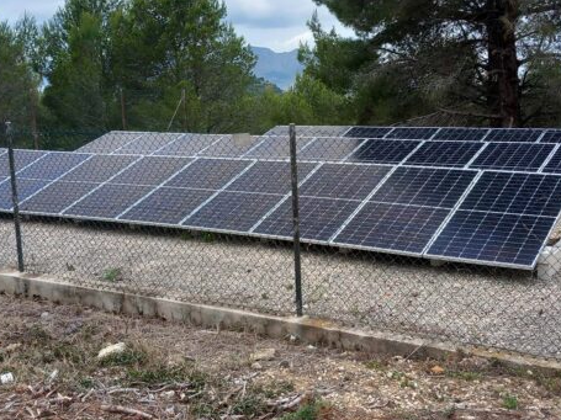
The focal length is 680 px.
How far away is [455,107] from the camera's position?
1540 centimetres

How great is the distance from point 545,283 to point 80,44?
1710 cm

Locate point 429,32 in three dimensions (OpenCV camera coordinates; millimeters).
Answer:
(3257, -3875, 14476)

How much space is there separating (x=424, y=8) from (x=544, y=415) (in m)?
11.5

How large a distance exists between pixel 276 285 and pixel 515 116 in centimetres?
1055

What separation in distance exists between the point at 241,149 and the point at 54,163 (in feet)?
9.04

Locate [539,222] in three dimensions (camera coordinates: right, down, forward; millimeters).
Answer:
(2284, 109, 5880)

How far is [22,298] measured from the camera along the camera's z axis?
621cm

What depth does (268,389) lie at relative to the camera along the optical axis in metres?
3.92

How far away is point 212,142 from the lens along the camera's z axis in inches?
484

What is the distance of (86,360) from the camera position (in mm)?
4513

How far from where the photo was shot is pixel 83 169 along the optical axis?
31.9ft

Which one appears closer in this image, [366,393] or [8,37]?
[366,393]

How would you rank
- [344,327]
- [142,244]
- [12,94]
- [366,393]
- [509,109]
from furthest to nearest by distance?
[12,94] > [509,109] > [142,244] > [344,327] > [366,393]

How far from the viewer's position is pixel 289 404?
3.69 meters

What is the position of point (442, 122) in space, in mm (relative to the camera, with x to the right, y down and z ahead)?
(3682, -1994, 15195)

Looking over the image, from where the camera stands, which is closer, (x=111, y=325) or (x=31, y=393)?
(x=31, y=393)

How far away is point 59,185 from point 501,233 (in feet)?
19.8

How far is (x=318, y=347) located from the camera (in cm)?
469

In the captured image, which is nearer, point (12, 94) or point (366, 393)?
point (366, 393)

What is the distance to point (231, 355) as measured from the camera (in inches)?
180

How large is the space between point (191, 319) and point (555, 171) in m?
5.09

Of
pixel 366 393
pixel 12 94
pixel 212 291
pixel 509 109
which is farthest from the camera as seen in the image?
pixel 12 94
